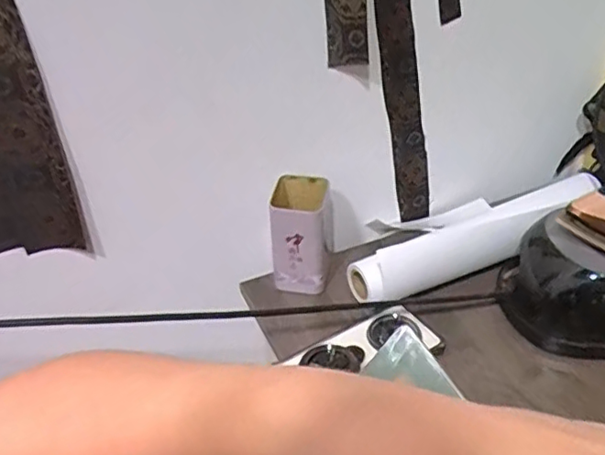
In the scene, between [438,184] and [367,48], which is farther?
[438,184]

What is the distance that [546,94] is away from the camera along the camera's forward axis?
76.4 cm

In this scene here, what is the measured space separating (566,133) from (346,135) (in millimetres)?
327

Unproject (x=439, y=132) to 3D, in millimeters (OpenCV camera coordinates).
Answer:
(169, -117, 730)

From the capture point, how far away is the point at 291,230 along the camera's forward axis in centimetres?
62.9

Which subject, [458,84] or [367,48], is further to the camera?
[458,84]

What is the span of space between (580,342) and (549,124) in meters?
0.34

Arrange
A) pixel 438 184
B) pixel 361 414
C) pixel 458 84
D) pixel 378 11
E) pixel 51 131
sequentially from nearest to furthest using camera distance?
pixel 361 414
pixel 51 131
pixel 378 11
pixel 458 84
pixel 438 184

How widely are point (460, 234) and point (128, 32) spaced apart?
0.40 m

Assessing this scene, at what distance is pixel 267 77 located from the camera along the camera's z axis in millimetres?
709

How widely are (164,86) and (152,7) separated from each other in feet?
0.28

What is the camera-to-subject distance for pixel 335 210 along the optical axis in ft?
2.42

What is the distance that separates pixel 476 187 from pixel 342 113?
0.782 ft

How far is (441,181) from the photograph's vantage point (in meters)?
0.78

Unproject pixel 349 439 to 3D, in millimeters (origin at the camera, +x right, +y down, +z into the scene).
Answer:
(12, 53, 147)

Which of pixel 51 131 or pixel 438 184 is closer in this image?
pixel 51 131

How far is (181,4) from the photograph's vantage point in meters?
0.54

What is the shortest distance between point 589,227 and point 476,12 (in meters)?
0.27

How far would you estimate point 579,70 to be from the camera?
30.00 inches

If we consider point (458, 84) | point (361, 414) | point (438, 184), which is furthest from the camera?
point (438, 184)

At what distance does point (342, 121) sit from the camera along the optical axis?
69.0 cm

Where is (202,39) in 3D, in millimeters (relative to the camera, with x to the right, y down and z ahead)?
(-100, -187, 592)

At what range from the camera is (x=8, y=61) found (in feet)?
1.62
